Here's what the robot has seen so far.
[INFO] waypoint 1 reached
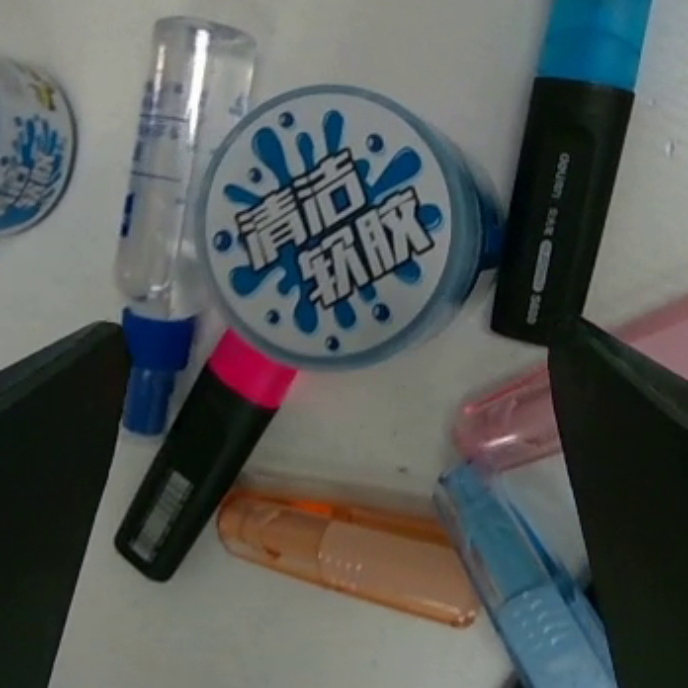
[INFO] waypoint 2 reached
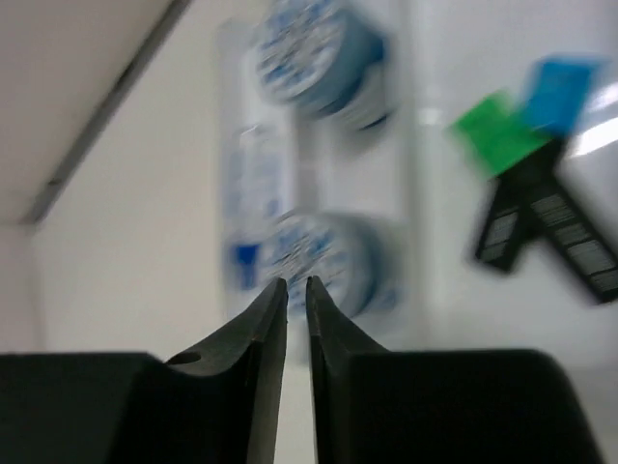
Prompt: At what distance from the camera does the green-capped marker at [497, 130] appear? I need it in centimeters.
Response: around 19.4 centimetres

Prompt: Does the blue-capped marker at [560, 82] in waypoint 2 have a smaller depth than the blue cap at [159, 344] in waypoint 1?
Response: yes

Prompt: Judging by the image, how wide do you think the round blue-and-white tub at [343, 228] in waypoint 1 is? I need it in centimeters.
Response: around 6.5 centimetres

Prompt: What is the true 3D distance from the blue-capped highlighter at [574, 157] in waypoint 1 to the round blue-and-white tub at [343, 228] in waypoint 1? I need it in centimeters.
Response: around 7.5 centimetres

